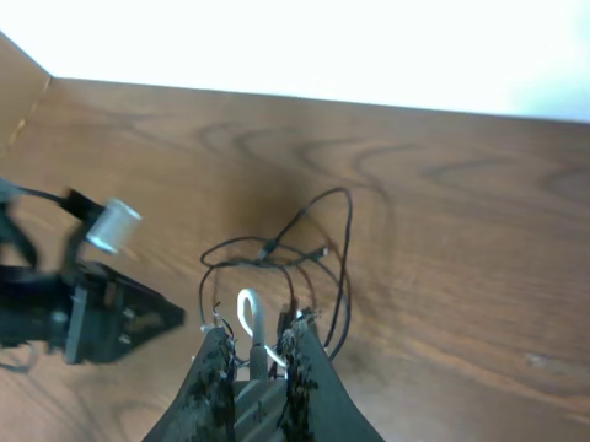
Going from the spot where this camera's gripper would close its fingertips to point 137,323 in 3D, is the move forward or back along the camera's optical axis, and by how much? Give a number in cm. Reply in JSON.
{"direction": "forward", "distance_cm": 22.4}

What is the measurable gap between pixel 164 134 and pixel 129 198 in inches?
5.53

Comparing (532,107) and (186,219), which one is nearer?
(532,107)

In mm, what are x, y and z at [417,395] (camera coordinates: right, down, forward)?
(140, 203, 477)

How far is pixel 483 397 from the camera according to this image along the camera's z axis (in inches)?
18.08

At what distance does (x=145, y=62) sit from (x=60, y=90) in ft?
1.042

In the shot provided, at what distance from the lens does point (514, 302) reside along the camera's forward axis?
0.487 metres

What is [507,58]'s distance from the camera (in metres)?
0.485

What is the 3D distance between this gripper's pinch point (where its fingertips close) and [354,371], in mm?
443

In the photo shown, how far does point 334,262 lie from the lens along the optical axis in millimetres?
561

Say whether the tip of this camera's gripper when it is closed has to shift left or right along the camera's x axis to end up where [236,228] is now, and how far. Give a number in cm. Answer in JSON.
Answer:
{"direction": "left", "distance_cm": 8.3}

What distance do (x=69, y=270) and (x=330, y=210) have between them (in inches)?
14.68

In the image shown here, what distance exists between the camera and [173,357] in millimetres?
573

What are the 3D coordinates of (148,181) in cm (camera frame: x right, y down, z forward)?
(-27.2, -7.4, 71.3)

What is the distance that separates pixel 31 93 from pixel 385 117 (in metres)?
0.834

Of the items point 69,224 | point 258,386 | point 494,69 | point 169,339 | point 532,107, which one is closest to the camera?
point 258,386

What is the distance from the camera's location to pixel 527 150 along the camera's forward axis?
0.548 metres

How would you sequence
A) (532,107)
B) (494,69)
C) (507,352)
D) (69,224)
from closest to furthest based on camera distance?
(507,352), (494,69), (532,107), (69,224)

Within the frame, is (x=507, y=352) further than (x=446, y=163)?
No

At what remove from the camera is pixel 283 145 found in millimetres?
658

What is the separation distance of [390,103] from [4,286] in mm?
554

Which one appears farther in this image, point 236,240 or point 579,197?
point 236,240

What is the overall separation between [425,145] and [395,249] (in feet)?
0.531

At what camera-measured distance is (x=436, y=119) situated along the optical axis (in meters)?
0.601

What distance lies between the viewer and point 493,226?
1.720 feet

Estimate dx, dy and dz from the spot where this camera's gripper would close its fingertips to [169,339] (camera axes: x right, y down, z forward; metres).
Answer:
(-0.180, 0.145, 0.491)

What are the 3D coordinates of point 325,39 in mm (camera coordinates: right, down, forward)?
(40, -245, 543)
